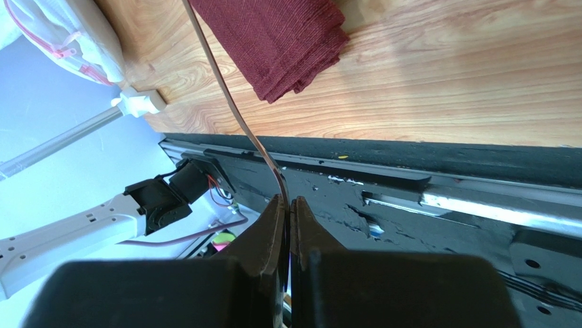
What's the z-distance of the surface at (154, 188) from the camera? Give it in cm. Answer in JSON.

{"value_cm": 52.6}

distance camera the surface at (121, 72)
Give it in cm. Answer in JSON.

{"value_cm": 42.4}

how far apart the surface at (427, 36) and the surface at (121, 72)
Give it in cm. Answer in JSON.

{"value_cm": 42.6}

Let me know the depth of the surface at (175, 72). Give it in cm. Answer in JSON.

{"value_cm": 37.3}

